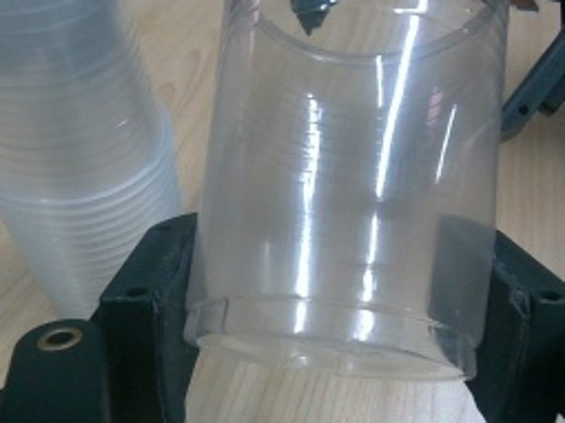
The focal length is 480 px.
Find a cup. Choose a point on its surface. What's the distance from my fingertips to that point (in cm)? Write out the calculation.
Where the fingertips would meet: pixel (315, 269), depth: about 11.4 cm
Cup: pixel (344, 251), depth: about 7.1 cm
Forward = object depth - fingertip depth = 7.1 - 11.4 = -4.3 cm
Right of the fingertips: about 0.1 cm
Down from the fingertips: about -0.5 cm
Straight-line distance = sqrt(forward^2 + right^2 + down^2) = sqrt((-4.3)^2 + 0.1^2 + (-0.5)^2) = 4.3 cm
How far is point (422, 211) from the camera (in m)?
0.074
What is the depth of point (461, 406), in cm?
21.1
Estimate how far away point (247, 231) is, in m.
0.076
